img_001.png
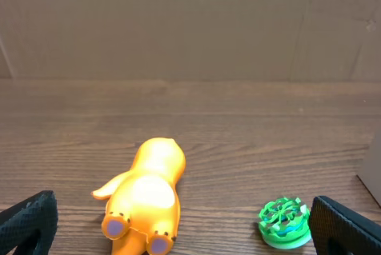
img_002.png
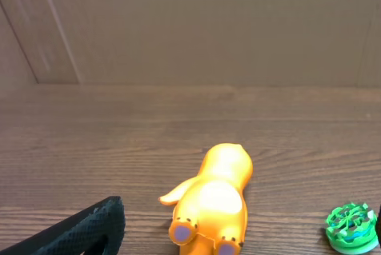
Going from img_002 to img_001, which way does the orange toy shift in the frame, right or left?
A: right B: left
B
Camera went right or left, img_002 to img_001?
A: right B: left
A
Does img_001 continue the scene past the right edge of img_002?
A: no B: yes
B
